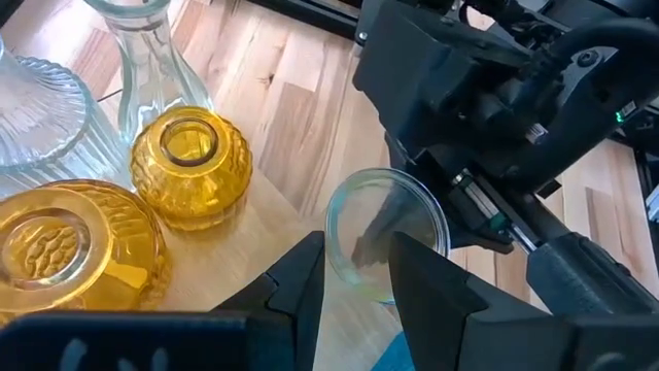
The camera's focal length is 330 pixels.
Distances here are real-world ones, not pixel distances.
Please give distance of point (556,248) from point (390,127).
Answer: approx. 65 millimeters
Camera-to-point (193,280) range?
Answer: approx. 220 millimeters
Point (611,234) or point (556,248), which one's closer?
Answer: point (556,248)
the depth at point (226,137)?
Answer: approx. 160 millimeters
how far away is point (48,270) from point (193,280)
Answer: approx. 105 millimeters
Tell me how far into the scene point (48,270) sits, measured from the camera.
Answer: approx. 120 millimeters
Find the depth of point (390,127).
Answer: approx. 110 millimeters
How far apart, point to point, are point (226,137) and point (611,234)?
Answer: approx. 463 millimeters
